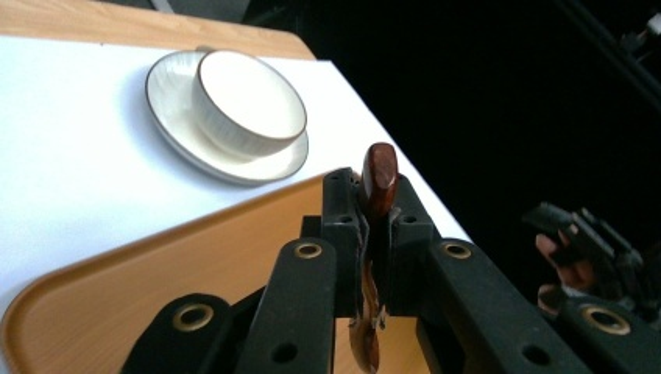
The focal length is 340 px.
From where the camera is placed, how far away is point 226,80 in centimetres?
34.2

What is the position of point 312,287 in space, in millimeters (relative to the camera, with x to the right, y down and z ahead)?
(-3, 18, 60)

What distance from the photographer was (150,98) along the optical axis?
0.31 metres

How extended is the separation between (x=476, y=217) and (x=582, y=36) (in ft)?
2.09

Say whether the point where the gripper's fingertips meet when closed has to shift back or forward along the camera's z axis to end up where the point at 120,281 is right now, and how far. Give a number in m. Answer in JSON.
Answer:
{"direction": "forward", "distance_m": 0.119}

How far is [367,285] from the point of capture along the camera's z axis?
91 millimetres

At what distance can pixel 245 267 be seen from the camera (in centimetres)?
29.5

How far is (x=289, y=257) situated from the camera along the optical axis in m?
0.07

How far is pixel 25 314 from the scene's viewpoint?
0.19 m

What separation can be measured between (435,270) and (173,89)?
1.165 feet

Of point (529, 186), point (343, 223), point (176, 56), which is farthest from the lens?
point (529, 186)

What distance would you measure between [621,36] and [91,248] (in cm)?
132.7

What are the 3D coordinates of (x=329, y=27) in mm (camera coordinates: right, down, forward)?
(4, -676, 1427)

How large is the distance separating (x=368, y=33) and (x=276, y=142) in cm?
118.3

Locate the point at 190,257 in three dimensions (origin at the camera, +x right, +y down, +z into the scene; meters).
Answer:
(-0.111, 0.057, 0.270)

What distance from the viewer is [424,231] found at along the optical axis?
0.251 ft

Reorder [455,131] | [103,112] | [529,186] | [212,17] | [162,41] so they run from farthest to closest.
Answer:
[212,17] → [455,131] → [529,186] → [162,41] → [103,112]

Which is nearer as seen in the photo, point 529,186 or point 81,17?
point 81,17

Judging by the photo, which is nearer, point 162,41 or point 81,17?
point 81,17

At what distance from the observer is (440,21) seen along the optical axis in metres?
1.17

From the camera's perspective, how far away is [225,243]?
29.6cm

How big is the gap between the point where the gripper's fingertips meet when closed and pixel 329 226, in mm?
36

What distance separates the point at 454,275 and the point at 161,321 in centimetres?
5.1

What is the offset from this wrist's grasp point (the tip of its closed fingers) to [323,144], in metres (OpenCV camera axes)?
(-0.018, -0.067, 0.364)

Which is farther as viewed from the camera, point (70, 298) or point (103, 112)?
point (103, 112)

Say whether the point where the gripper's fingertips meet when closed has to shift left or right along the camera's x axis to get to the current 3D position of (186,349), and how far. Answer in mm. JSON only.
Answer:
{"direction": "left", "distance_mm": 31}

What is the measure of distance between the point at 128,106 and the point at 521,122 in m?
1.14
